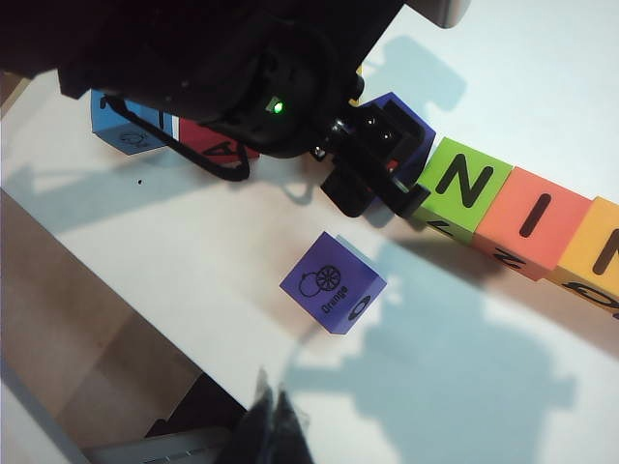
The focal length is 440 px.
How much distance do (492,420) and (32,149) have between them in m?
0.52

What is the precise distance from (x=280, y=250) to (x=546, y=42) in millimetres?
279

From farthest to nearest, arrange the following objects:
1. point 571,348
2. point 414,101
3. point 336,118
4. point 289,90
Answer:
point 414,101
point 571,348
point 336,118
point 289,90

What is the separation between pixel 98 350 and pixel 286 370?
1262 mm

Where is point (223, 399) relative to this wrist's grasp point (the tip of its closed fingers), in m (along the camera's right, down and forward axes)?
(-0.221, 0.389, 1.015)

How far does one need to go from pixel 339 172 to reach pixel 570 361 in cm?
21.1

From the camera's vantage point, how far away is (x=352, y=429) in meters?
0.34

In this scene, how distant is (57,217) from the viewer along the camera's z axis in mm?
458

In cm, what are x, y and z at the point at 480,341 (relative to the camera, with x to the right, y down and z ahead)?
(12.1, 8.2, 32.4)

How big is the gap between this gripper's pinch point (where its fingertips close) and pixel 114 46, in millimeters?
107

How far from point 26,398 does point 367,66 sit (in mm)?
463

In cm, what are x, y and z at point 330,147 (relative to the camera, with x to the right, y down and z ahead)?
(0.8, -4.5, 23.5)

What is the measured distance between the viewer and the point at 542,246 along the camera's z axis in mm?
278

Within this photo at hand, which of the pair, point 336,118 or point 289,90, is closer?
point 289,90

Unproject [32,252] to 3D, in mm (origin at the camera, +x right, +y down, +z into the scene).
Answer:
(-995, 78, 1556)

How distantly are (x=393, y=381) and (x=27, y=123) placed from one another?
481 mm

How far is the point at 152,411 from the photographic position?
4.279 feet

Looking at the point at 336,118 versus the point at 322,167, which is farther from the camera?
the point at 322,167

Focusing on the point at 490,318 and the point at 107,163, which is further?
the point at 107,163

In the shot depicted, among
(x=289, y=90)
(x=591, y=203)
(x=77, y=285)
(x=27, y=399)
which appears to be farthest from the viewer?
(x=77, y=285)

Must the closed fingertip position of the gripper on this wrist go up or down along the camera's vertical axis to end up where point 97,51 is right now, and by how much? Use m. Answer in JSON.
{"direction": "up", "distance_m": 0.088}

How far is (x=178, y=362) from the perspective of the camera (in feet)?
4.31

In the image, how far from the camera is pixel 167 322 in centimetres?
39.8

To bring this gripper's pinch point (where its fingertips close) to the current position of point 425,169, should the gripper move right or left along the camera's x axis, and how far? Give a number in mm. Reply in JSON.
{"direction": "right", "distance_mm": 86}

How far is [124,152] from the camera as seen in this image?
0.44m

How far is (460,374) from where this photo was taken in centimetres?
32.3

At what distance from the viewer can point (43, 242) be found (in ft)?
5.09
